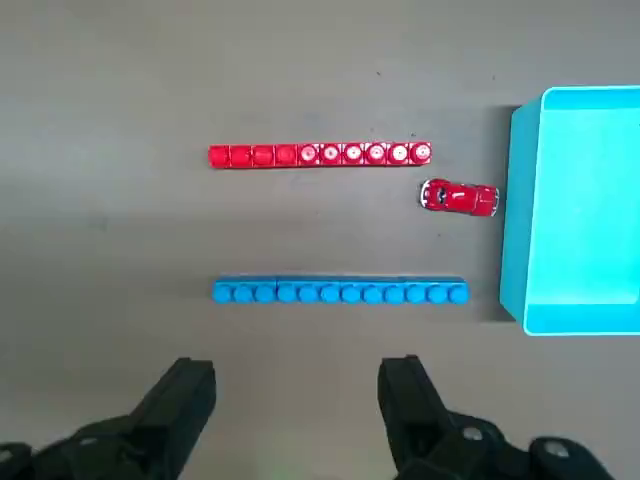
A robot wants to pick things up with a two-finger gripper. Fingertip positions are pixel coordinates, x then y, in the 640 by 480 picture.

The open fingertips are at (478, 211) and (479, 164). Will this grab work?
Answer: No

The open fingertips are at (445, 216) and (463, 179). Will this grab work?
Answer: Yes

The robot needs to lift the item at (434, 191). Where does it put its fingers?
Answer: [[454, 219], [463, 177]]

